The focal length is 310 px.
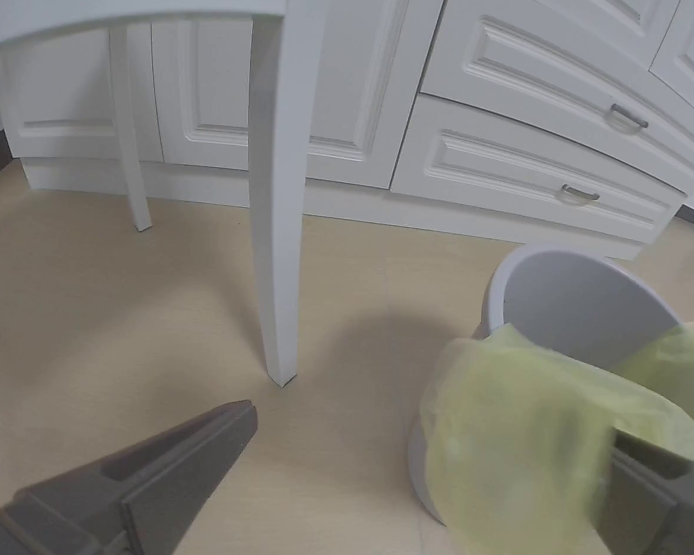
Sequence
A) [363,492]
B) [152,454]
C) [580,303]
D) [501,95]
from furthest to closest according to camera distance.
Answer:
[501,95] → [363,492] → [580,303] → [152,454]

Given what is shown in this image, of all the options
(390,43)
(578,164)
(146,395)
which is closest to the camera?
(146,395)

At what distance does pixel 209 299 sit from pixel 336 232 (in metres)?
0.253

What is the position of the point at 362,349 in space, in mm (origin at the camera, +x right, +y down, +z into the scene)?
(19, 95, 402)

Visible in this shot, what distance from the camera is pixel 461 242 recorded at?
598mm

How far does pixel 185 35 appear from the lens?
33.1 cm

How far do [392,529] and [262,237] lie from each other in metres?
0.302

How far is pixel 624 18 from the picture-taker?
0.253 metres

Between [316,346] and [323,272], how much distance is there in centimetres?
13.4

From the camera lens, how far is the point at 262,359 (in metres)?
0.370

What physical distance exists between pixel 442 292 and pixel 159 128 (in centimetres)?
54.6

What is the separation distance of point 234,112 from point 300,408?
0.425 m

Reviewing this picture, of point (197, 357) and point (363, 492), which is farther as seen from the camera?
point (197, 357)

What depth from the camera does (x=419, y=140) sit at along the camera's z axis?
454 millimetres

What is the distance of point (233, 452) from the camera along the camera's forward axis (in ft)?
0.292

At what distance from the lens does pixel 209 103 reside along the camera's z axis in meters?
0.411

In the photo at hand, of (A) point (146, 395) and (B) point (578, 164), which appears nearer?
(A) point (146, 395)

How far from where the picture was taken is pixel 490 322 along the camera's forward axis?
14.9cm

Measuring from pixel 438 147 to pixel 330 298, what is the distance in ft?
0.988

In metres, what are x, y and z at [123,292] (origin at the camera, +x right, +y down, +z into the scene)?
(-0.324, 0.025, 0.398)

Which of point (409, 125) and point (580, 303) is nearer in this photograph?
point (580, 303)

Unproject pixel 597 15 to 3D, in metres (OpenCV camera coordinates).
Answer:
(0.364, -0.395, 0.264)

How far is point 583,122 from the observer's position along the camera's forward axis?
394 millimetres
